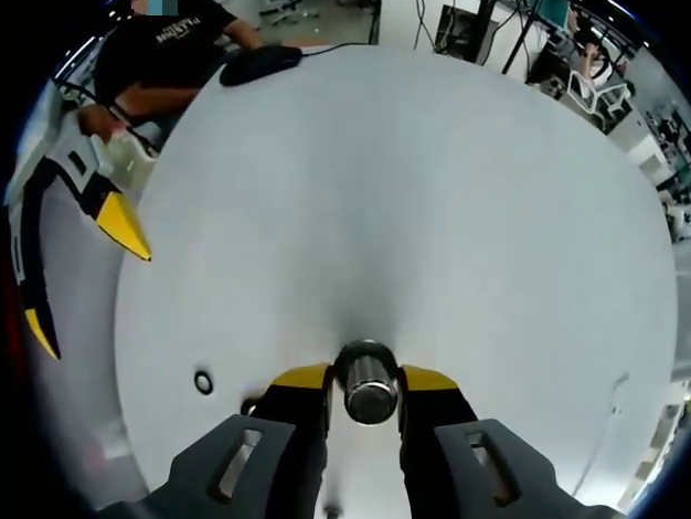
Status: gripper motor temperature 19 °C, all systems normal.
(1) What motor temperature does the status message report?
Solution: 19 °C
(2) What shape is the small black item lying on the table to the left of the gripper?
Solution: It is ring-shaped.
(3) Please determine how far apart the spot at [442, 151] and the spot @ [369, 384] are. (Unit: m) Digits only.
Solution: 0.179
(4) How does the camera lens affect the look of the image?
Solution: Strong wide-angle, fisheye-like distortion.
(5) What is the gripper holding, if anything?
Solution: It is holding a shiny metal cylindrical part between its yellow and black jaws.
